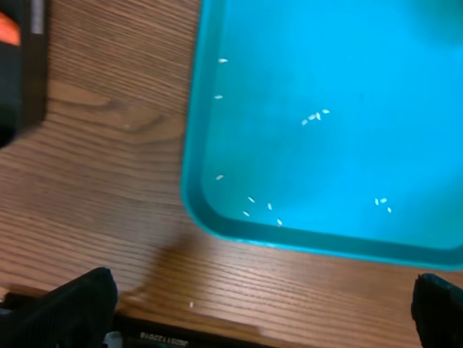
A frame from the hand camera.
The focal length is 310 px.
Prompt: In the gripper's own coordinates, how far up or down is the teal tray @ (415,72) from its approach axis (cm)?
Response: Up: 3.6 centimeters

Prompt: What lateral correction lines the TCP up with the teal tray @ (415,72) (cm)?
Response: Right: 12.1 centimeters

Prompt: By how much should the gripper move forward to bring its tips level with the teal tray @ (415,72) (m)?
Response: About 0.193 meters

